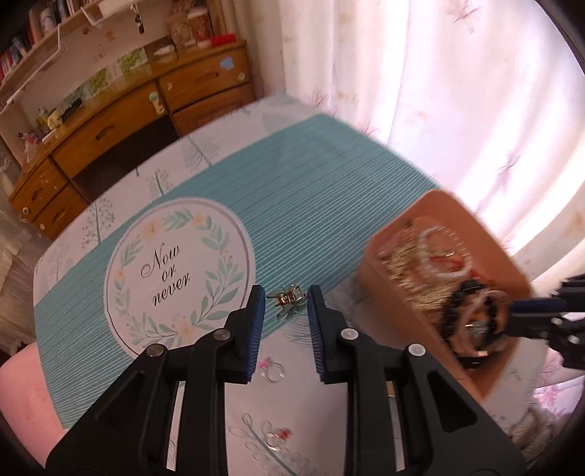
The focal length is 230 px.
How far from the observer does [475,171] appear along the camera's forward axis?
29.9 centimetres

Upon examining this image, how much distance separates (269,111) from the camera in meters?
0.368

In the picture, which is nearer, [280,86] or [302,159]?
[302,159]

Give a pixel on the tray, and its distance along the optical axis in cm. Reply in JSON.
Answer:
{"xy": [430, 208], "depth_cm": 21.1}

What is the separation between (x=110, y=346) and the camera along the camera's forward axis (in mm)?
171

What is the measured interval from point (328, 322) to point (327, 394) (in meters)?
0.112

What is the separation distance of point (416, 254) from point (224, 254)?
0.634 ft

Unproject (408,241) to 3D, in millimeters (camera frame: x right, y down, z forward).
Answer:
(124, 12, 204)

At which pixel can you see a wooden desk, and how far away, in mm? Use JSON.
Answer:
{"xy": [121, 120], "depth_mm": 564}

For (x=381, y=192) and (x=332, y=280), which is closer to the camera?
(x=332, y=280)

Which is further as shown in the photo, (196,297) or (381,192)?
(381,192)

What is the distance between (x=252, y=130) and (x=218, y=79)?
1.804ft

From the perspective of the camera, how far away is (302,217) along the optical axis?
24.0 cm

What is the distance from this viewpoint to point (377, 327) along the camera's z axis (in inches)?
6.80

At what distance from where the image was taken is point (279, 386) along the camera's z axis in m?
0.154

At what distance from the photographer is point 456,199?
182 millimetres

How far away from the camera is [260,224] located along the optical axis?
24.0 centimetres

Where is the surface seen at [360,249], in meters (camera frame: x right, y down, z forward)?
(0.073, 0.019, 0.215)

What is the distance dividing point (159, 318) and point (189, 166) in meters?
0.220
